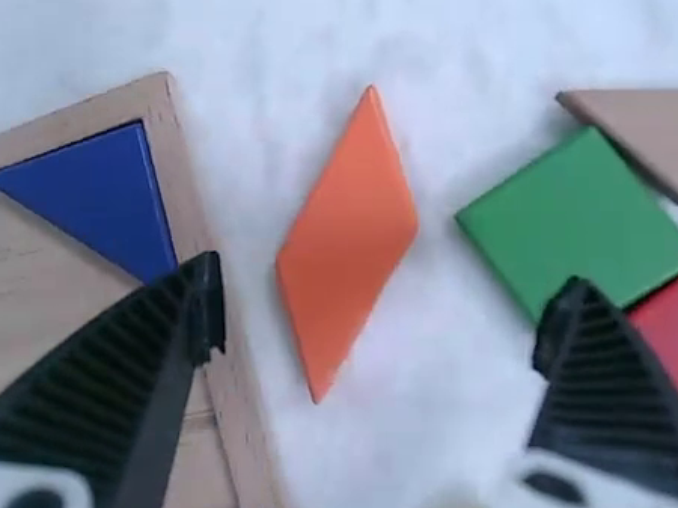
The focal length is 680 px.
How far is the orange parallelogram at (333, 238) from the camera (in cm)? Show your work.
Actual size ≈ 2.4 cm
Endpoints: (298, 219), (392, 270)
Size in pixels = √((392 - 298)² + (270 - 219)²) = 107 px
Distance = focal length × actual size / size in pixels = 680 × 2.4 / 107 = 15.3 cm
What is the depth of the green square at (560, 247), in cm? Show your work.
Actual size ≈ 3.4 cm
Endpoints: (506, 285), (647, 189)
Size in pixels = √((647 - 506)² + (285 - 189)²) = 171 px
Distance = focal length × actual size / size in pixels = 680 × 3.4 / 171 = 13.5 cm
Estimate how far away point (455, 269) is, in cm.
15.5
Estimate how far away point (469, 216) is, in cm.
14.7
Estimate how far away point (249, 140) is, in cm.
16.9
